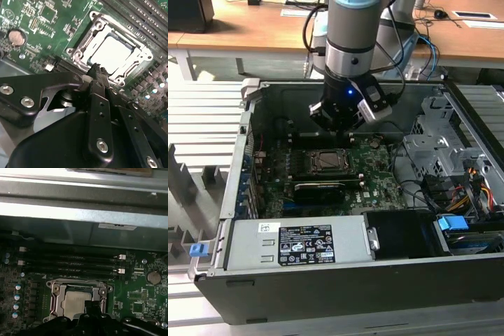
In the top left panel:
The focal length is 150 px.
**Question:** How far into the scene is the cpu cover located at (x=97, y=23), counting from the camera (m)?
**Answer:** 0.170 m

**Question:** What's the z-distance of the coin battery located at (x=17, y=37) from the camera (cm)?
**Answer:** 18.8 cm

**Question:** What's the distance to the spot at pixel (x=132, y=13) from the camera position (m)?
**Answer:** 0.165 m

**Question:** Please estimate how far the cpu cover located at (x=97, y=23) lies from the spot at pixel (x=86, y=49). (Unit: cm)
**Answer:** 3.6 cm

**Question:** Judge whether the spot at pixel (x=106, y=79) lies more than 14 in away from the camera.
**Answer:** No

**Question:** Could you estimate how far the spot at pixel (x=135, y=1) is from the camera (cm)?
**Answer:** 15.8 cm

